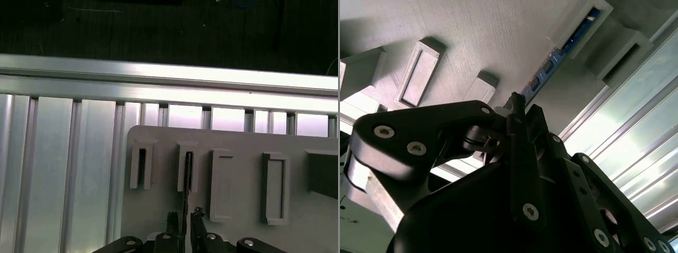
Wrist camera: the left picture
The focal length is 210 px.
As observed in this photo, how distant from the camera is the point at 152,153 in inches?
6.77

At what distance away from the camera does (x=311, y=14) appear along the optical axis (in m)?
1.051

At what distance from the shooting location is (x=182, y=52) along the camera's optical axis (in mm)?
1012

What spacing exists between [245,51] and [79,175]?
104.4 centimetres

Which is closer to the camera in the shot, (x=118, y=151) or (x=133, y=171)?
(x=133, y=171)

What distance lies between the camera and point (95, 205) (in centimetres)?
18.4

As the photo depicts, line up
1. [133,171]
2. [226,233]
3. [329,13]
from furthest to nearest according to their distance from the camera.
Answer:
[329,13]
[226,233]
[133,171]

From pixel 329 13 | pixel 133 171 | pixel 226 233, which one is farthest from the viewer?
pixel 329 13

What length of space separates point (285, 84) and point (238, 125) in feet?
0.193

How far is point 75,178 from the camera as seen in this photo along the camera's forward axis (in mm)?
185

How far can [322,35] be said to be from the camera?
1.047m

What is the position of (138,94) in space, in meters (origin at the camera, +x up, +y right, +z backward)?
(0.032, -0.027, -0.191)

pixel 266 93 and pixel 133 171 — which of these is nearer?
pixel 133 171

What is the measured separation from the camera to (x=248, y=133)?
18.5cm

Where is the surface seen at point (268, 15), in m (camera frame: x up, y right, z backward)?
(0.574, 0.505, -1.041)

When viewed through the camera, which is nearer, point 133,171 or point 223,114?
point 133,171

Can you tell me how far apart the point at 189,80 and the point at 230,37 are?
0.974 m

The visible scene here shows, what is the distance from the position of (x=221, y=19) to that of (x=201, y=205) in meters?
1.076

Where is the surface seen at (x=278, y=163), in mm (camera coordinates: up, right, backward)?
(-29, 93, -175)

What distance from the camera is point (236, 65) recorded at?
3.338 feet

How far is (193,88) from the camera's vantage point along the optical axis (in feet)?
0.634

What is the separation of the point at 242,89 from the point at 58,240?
21.4 centimetres

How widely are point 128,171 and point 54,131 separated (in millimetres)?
75
